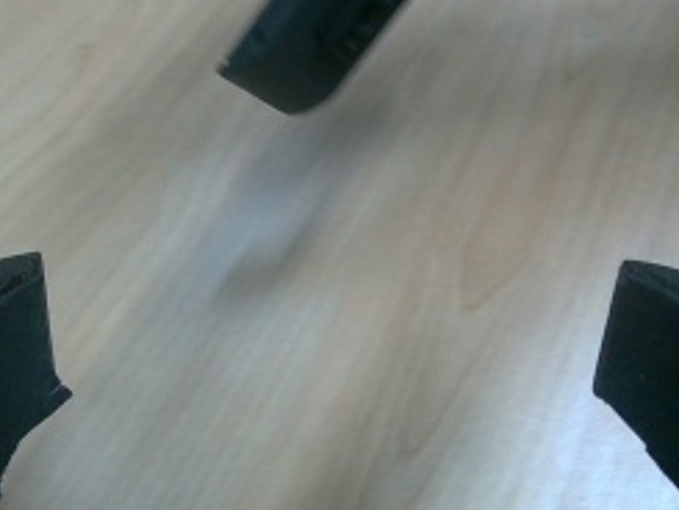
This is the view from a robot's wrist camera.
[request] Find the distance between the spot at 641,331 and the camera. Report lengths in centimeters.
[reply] 9.0 cm.
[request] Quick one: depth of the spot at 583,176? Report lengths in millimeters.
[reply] 256 mm.
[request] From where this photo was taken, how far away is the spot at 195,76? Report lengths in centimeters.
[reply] 28.7 cm.
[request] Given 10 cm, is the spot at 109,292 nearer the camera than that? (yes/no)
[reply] No.
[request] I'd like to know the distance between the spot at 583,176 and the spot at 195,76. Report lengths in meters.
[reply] 0.179 m.
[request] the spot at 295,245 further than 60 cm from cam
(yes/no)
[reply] No.
